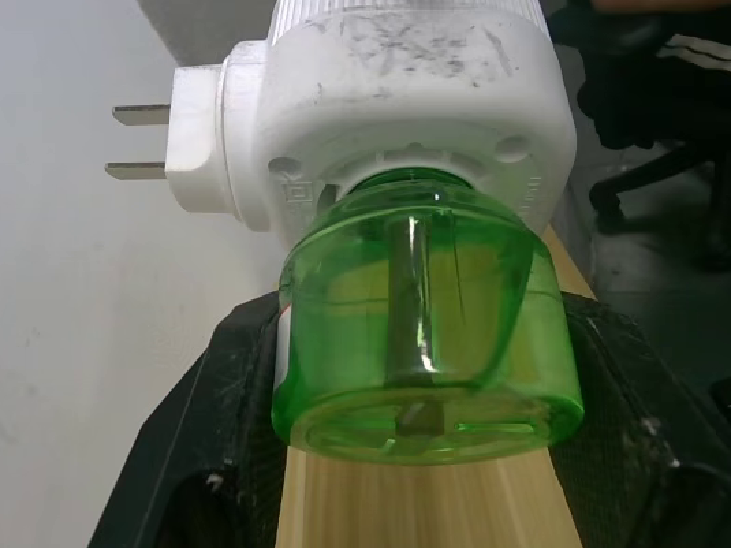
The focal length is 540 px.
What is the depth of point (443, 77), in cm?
7.7
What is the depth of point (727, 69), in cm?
83.5
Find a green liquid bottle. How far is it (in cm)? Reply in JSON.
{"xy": [425, 354], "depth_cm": 6.3}
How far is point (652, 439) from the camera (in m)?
0.059
